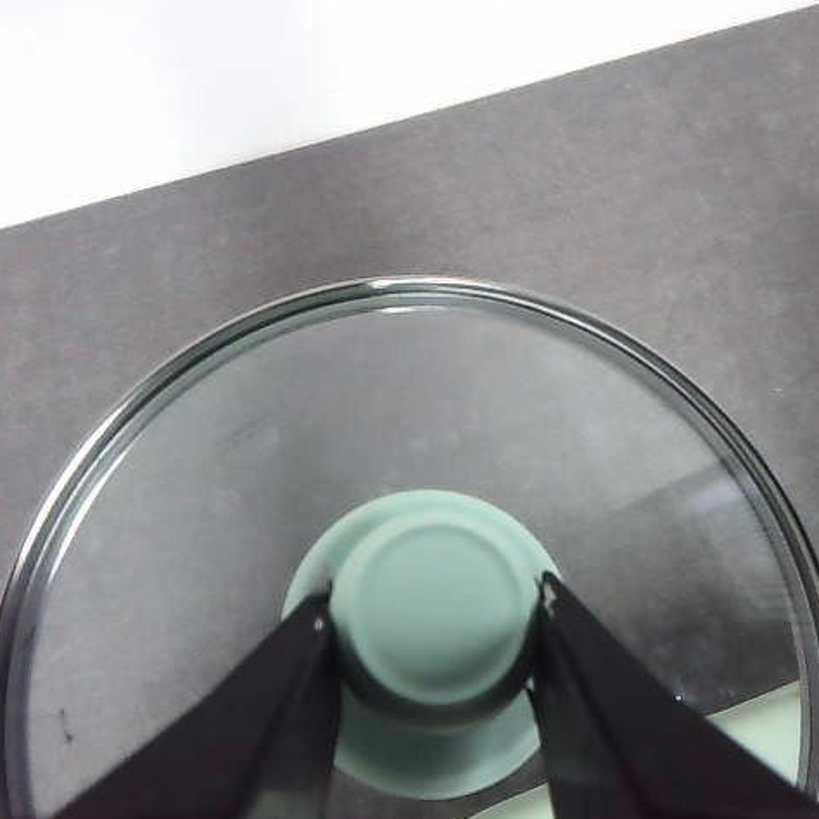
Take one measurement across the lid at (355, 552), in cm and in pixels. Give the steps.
Real size ≈ 15.4 cm
Endpoints: (21, 552), (809, 552)
Size in the image = 809 − 21 = 788 px
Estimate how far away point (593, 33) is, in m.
0.50
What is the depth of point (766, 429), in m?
0.41
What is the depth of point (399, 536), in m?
0.11
